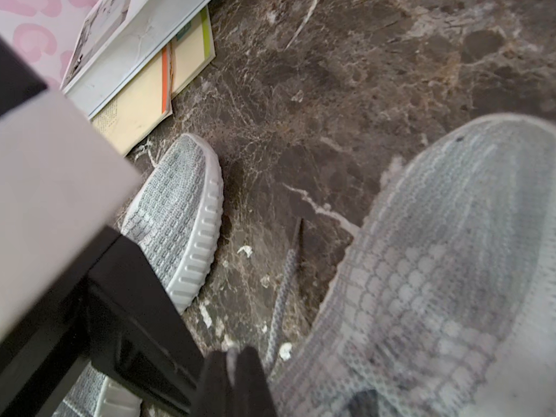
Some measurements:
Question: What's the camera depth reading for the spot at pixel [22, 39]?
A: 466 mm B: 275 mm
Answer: A

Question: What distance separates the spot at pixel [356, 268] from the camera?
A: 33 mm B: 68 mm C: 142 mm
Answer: C

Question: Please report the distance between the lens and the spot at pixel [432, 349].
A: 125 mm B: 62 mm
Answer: A

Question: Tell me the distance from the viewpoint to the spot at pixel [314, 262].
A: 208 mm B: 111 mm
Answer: A

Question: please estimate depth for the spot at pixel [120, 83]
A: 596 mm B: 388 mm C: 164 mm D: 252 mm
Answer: B

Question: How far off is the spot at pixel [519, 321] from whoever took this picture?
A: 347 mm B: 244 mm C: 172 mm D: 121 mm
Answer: D

